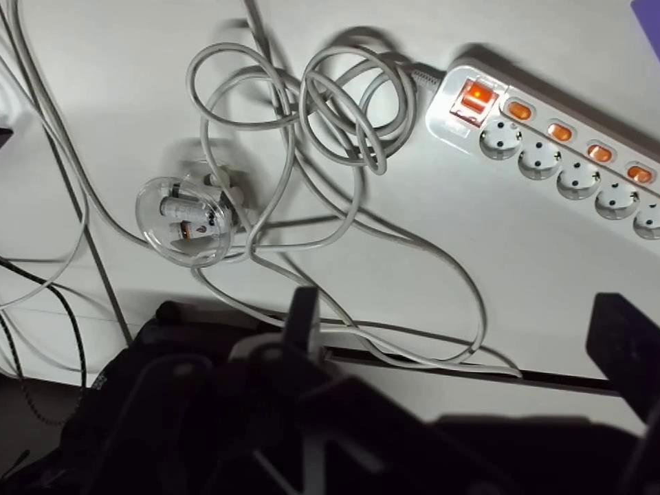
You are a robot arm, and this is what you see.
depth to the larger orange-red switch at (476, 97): 458 millimetres.
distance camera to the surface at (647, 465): 71 millimetres.
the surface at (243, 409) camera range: 114 millimetres.
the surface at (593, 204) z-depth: 478 millimetres.
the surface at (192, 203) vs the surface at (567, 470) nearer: The surface at (567, 470).
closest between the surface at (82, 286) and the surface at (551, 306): The surface at (551, 306).
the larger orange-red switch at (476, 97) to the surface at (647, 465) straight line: 432 millimetres.
